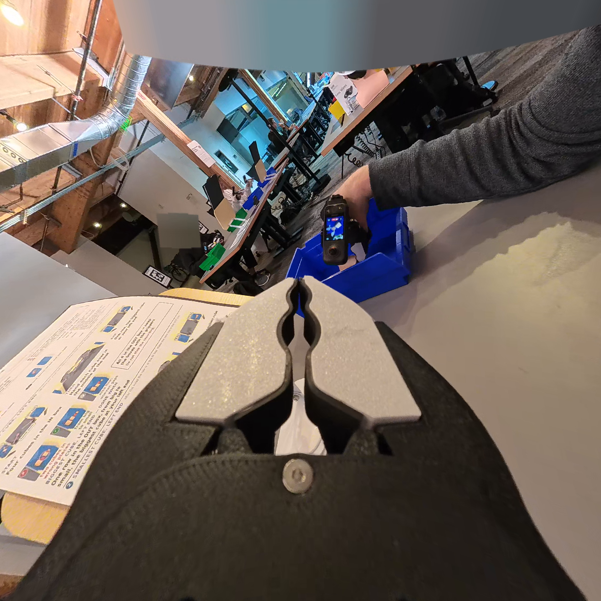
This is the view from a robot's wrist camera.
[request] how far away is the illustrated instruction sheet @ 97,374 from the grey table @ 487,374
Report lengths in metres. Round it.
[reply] ~0.51 m.
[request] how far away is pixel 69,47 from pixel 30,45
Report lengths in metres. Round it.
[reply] ~0.55 m.
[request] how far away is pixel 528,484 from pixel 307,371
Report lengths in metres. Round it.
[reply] ~0.29 m.
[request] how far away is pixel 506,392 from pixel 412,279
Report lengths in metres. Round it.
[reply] ~0.24 m.
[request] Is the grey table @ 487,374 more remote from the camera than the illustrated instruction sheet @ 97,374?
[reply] No.
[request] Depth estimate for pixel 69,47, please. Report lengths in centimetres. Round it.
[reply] ~315 cm.
